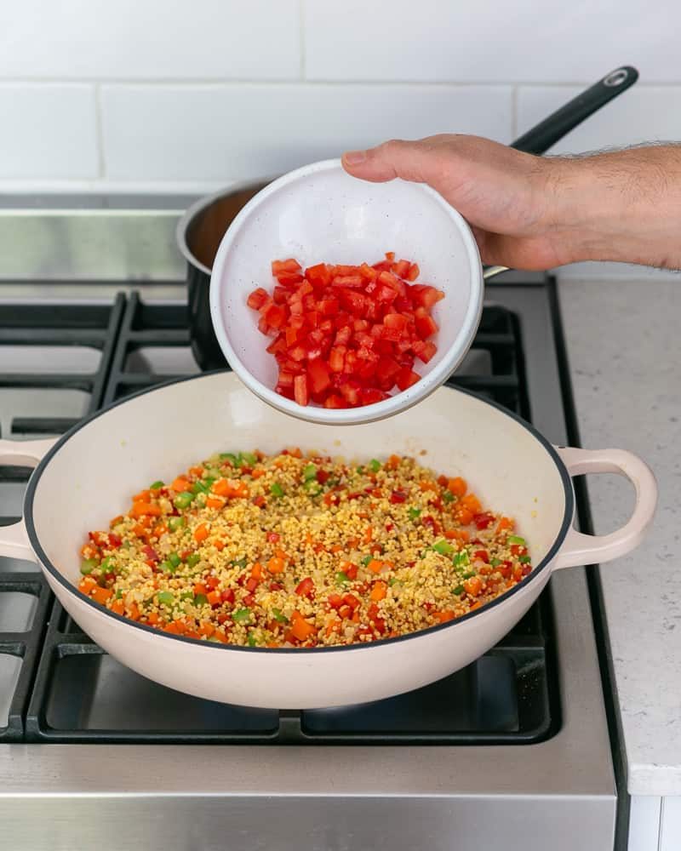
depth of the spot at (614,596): 941 millimetres
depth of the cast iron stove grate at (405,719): 918 millimetres
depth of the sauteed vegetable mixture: 961 millimetres
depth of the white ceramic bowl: 972 millimetres
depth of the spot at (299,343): 938 millimetres
